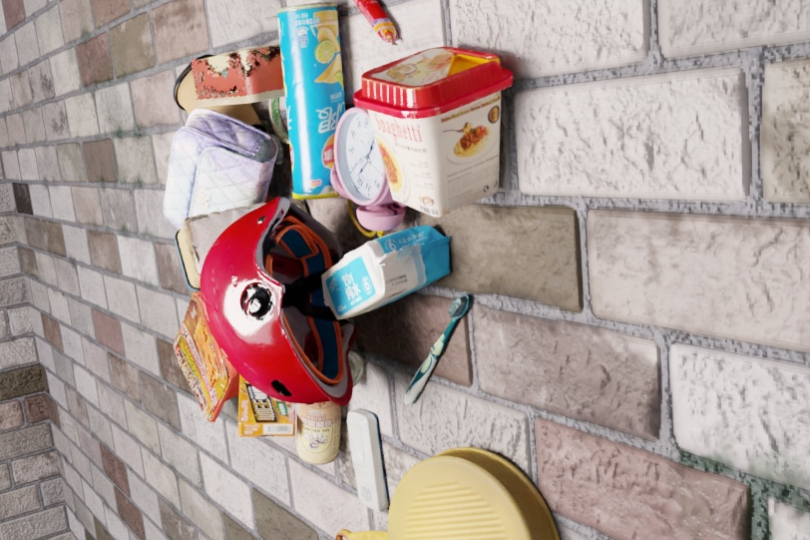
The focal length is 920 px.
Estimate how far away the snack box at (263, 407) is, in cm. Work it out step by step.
Edges: (238, 415), (296, 415)
Actual size parallel to the image plane ≈ 7.9 cm
Size in pixels = 296 - 238 = 58 px
Distance = focal length × actual size / size in pixels = 920 × 7.9 / 58 = 125.3 cm
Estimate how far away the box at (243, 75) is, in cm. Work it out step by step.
Edges: (193, 83), (283, 70)
Actual size parallel to the image plane ≈ 11.0 cm
Size in pixels = √((283 - 193)² + (83 - 70)²) = 91 px
Distance = focal length × actual size / size in pixels = 920 × 11.0 / 91 = 111.2 cm
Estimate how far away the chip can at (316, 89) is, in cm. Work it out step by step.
Edges: (305, 4), (322, 198)
Actual size parallel to the image plane ≈ 22.0 cm
Size in pixels = √((322 - 305)² + (198 - 4)²) = 195 px
Distance = focal length × actual size / size in pixels = 920 × 22.0 / 195 = 103.8 cm
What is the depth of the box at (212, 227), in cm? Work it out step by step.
Edges: (263, 203), (192, 289)
Actual size parallel to the image plane ≈ 14.0 cm
Size in pixels = √((263 - 192)² + (289 - 203)²) = 112 px
Distance = focal length × actual size / size in pixels = 920 × 14.0 / 112 = 115.0 cm
